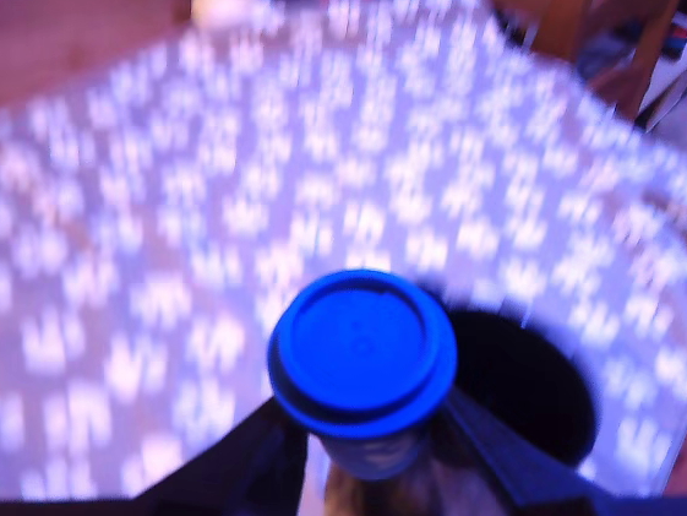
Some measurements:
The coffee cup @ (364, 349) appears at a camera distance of 9.9 cm.
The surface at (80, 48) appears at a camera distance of 50.6 cm.
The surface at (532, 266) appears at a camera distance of 39.9 cm.
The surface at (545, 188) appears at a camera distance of 46.2 cm.
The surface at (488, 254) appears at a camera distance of 40.0 cm.
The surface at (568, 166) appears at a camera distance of 48.8 cm.
